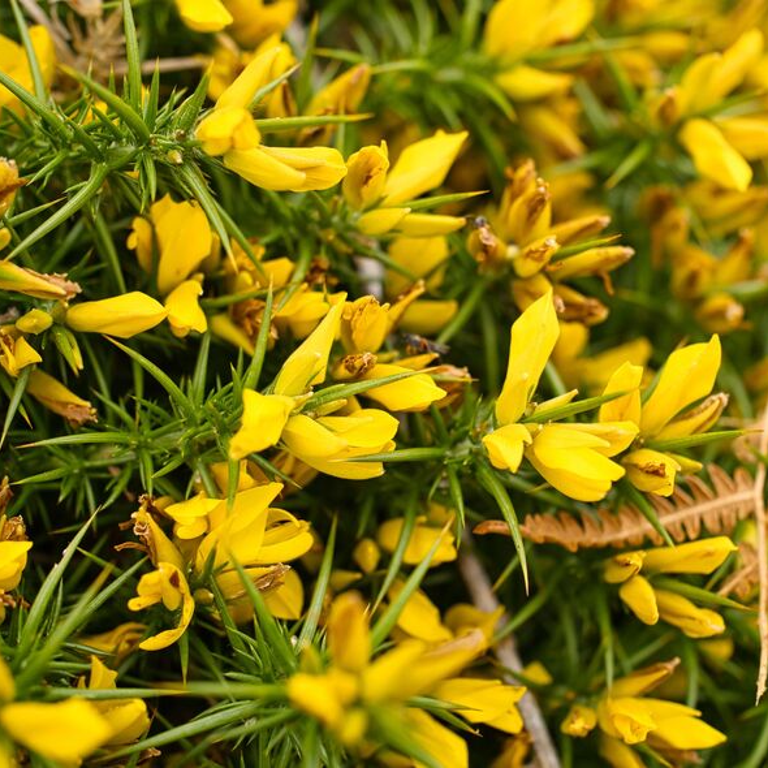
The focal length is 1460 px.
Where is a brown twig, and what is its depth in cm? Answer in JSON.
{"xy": [763, 520], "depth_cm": 17.8}
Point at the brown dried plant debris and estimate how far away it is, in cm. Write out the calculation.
Position in the image: (635, 527)
Edge pixels: (474, 530), (755, 495)
Apparent size = sqrt((755 - 474)^2 + (530 - 495)^2) = 283 px
Actual size ≈ 3.4 cm
Distance from the camera = focal length * actual size / apparent size = 1460 * 3.4 / 283 = 17.5 cm
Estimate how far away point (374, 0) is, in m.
0.207
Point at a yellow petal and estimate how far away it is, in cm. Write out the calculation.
Position in the image: (527, 357)
Edge pixels: (504, 426), (548, 292)
Apparent size = sqrt((548 - 504)^2 + (426 - 292)^2) = 141 px
Actual size ≈ 1.5 cm
Distance from the camera = focal length * actual size / apparent size = 1460 * 1.5 / 141 = 15.5 cm
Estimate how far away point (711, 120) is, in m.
0.198
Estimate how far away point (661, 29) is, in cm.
20.8
